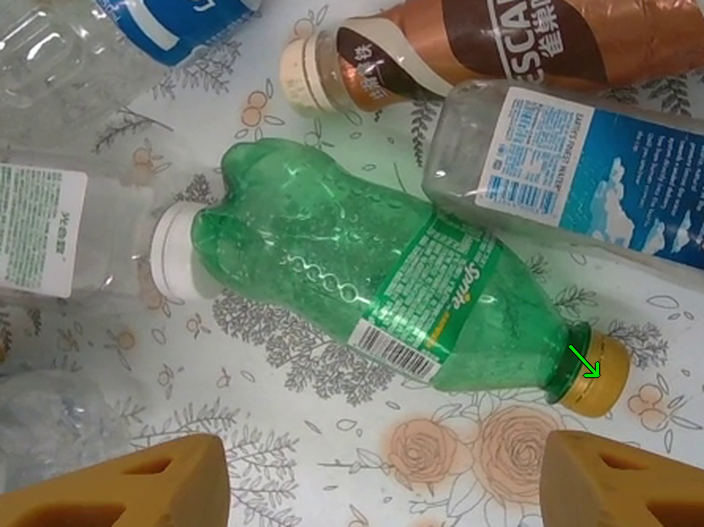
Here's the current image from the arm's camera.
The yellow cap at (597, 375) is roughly 0.7 inches across.
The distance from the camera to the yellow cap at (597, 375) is 8.4 inches.
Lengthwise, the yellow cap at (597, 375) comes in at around 1.1 inches.
